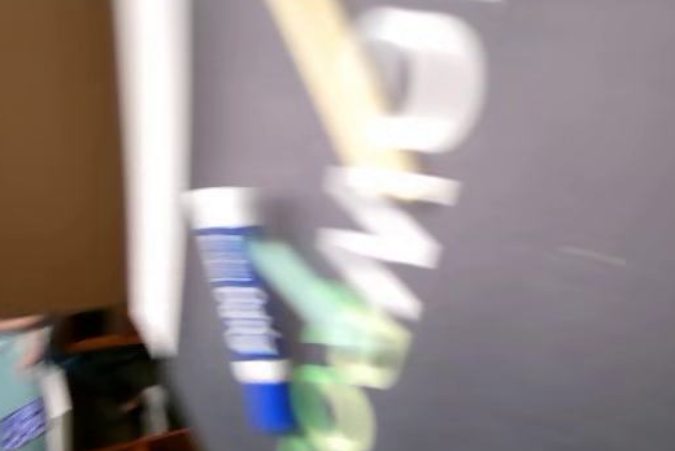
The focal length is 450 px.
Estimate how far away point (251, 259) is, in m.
0.211
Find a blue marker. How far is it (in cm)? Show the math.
Pixel: (225, 219)
Opposite edges: (219, 188), (267, 430)
Apparent span = sqrt((267 - 219)^2 + (430 - 188)^2) = 247 px
True span ≈ 12.2 cm
Depth = focal length * true span / apparent span = 450 * 12.2 / 247 = 22.2 cm
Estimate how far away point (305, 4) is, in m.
0.179
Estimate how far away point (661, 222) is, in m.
0.096
